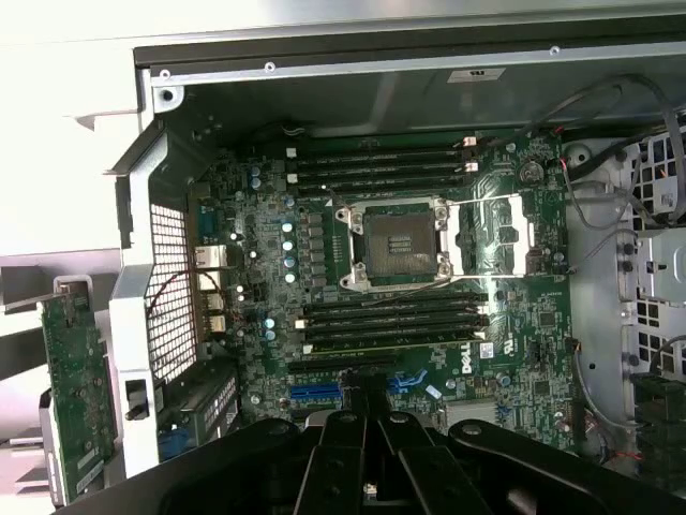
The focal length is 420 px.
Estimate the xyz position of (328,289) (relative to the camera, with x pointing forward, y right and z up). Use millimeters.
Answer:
(350, -11, -22)

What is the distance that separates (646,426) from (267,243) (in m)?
0.32

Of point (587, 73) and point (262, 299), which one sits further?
point (262, 299)

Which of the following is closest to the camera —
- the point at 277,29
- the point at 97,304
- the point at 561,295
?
the point at 277,29

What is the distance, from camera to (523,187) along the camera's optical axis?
350 mm

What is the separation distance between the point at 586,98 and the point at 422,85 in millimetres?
130

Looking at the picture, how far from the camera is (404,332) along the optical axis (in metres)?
0.35

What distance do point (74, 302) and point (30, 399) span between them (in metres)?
0.12

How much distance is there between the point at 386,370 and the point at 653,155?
0.909 feet

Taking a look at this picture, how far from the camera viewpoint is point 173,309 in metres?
0.27

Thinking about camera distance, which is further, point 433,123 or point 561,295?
point 561,295

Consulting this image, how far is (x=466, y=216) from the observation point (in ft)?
1.14

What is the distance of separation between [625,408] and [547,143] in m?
0.24

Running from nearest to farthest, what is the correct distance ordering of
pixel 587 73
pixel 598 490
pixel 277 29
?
1. pixel 598 490
2. pixel 277 29
3. pixel 587 73

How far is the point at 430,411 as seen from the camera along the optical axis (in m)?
0.35

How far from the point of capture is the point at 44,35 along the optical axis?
194 millimetres

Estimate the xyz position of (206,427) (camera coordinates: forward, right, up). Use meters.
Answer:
(0.262, -0.085, -0.103)

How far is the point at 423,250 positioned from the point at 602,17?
19.2 cm

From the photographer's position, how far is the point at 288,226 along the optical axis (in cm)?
34.0

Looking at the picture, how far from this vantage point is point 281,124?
0.31 metres

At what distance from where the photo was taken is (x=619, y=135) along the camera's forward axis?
366mm

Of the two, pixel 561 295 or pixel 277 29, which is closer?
pixel 277 29

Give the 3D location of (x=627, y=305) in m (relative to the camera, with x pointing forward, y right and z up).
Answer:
(0.369, 0.253, -0.038)
